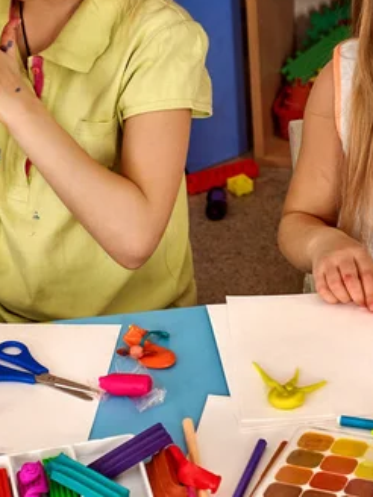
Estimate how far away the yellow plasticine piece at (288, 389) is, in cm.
105.2
